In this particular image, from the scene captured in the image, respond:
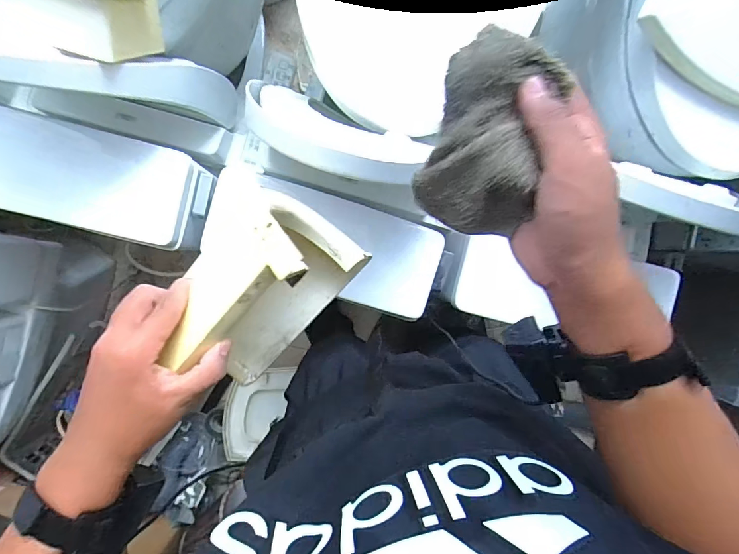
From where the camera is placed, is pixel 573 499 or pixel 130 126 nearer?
pixel 573 499

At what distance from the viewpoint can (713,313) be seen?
111.3cm

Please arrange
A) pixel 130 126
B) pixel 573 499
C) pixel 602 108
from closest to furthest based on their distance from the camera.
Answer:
pixel 573 499, pixel 602 108, pixel 130 126

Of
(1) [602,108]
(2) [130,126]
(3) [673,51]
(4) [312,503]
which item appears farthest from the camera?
(2) [130,126]

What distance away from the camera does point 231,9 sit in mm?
870

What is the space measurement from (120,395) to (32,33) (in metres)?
0.58

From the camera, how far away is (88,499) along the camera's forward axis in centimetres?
28.5

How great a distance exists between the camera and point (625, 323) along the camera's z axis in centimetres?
25.6

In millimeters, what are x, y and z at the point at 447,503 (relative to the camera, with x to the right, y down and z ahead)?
(46, 135, 235)

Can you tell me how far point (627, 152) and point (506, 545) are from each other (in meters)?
0.74

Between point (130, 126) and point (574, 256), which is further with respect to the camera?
point (130, 126)

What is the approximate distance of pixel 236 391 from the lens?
1.31 m

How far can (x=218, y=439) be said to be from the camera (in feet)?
4.41

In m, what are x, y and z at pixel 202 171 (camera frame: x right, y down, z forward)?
(-0.320, -0.201, 0.758)

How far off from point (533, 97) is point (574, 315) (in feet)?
0.49

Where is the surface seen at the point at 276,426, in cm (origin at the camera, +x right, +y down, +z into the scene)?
(-11.5, 18.4, 48.9)

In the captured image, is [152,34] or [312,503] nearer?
[312,503]

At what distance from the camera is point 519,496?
0.24m

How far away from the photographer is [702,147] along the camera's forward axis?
624 mm

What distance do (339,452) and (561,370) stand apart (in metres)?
0.18

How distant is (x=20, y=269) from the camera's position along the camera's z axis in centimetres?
95.2

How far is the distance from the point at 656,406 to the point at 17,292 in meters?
1.26
